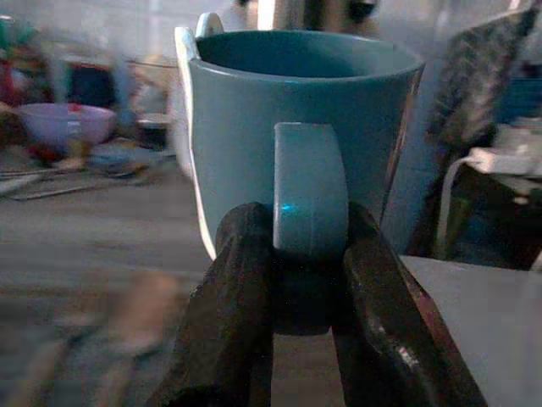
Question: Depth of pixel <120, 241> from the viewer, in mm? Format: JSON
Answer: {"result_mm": 338}

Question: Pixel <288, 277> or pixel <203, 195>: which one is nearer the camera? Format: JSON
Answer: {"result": "pixel <288, 277>"}

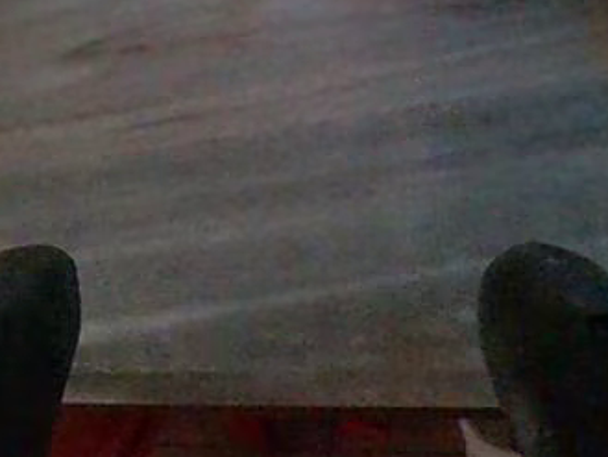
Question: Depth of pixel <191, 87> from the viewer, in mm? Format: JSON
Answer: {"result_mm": 222}

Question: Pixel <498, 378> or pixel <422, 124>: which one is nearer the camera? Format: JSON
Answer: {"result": "pixel <498, 378>"}

